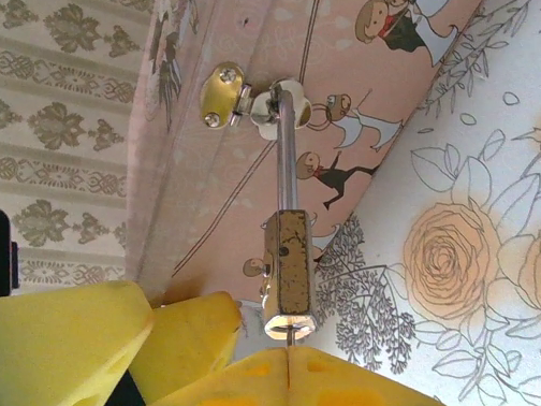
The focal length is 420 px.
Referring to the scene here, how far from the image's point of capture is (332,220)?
0.189m

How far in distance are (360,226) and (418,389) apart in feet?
0.224

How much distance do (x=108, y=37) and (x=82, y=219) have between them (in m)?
0.268

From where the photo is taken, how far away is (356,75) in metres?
0.143

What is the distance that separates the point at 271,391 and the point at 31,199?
0.615 metres

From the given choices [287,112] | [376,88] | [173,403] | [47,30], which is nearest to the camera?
[173,403]

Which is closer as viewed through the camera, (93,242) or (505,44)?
(505,44)

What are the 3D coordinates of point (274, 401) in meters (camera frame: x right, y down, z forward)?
(0.001, 0.032, 0.068)

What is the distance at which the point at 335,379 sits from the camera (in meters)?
0.074

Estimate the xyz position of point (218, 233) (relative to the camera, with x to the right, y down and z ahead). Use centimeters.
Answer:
(-2.1, 1.3, 17.4)

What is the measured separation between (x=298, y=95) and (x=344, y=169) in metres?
0.045

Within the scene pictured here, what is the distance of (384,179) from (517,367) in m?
0.084

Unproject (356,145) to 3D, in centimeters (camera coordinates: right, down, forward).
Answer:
(3.4, -2.2, 16.4)

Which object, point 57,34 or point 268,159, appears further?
point 57,34

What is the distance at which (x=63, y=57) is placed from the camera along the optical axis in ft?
1.951

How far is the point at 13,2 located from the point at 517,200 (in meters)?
0.667

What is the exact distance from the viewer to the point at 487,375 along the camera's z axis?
11.7 cm

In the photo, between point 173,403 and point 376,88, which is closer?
point 173,403

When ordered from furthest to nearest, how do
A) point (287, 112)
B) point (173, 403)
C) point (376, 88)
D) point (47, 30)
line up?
point (47, 30)
point (376, 88)
point (287, 112)
point (173, 403)

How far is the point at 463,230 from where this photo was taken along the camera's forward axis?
0.132 m

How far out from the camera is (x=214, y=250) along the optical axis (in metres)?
0.180

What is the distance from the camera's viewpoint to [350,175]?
0.174 m

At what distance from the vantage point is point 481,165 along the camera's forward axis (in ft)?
0.425
